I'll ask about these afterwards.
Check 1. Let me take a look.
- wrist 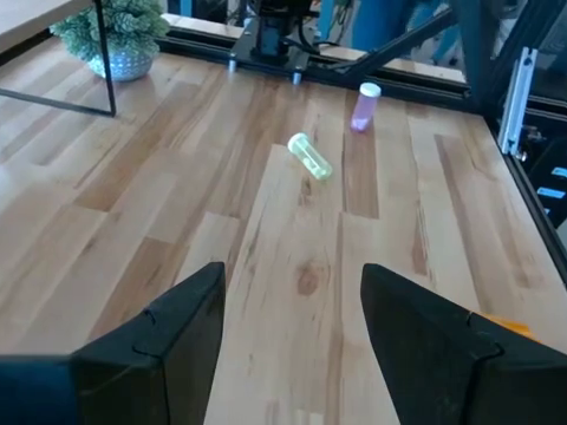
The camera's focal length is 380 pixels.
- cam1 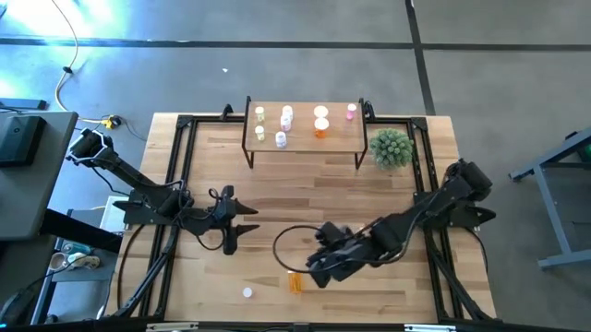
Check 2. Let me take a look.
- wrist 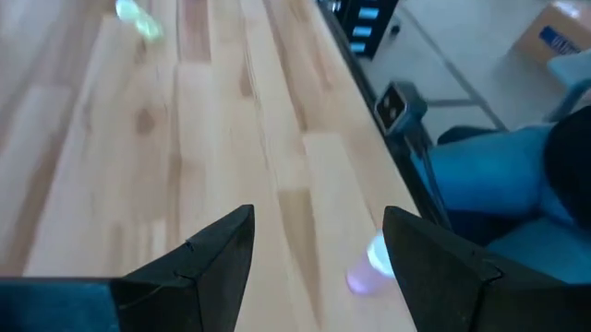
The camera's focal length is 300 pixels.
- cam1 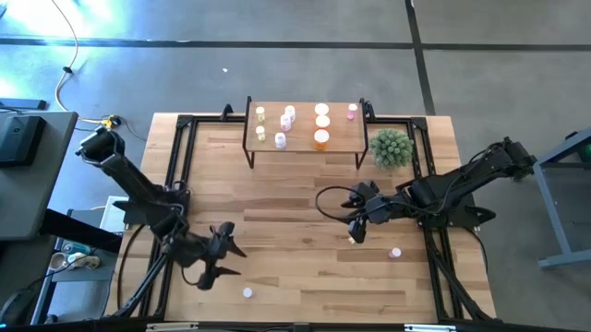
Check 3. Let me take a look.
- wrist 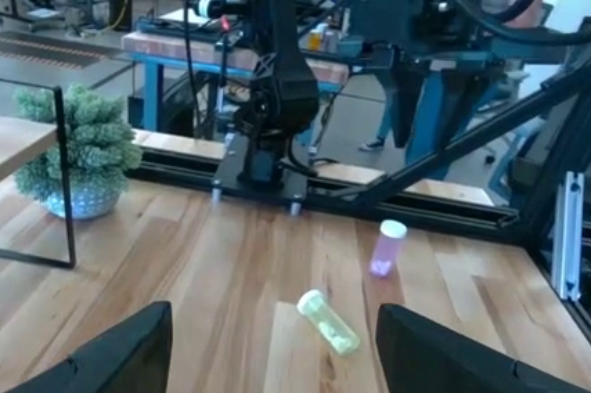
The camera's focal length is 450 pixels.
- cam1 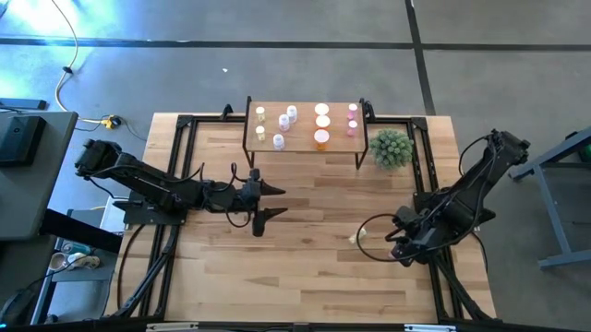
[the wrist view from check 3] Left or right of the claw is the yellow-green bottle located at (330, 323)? right
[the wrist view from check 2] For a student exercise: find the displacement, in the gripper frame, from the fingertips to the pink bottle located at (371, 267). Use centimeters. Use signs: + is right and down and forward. (3.8, 7.3, 6.6)
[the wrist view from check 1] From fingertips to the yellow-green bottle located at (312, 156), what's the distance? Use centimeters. 35.6
